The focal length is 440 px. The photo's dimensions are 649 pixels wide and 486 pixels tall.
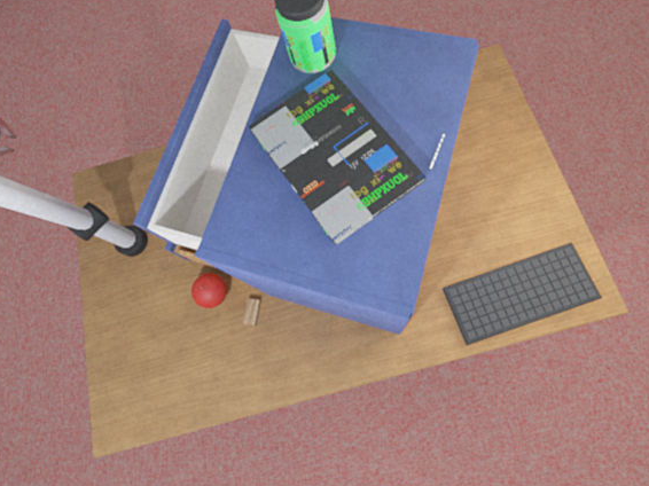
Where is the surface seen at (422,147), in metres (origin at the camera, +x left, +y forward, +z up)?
(-0.142, 0.631, 0.139)

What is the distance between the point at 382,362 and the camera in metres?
0.980

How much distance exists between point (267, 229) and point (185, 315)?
537 mm

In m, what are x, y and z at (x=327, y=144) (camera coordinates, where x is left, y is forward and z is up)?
(-0.004, 0.639, 0.144)

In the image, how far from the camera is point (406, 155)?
619mm

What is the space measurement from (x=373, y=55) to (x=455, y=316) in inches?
22.77

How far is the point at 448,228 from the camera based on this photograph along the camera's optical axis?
3.386 feet

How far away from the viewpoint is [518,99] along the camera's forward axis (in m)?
1.087

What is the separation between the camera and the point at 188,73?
232.1 centimetres

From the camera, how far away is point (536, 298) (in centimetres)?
95.4

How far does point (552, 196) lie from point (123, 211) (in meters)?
1.064

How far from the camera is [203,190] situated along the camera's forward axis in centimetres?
81.1

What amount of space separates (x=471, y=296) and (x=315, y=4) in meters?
0.680

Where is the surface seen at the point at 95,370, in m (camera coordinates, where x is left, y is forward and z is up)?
(0.539, 1.062, -0.300)

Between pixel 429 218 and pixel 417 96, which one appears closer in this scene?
pixel 429 218

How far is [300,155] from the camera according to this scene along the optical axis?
640 mm

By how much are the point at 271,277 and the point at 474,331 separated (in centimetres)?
53.9

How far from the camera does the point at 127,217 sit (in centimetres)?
115.1

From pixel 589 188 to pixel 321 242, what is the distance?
1.733 m
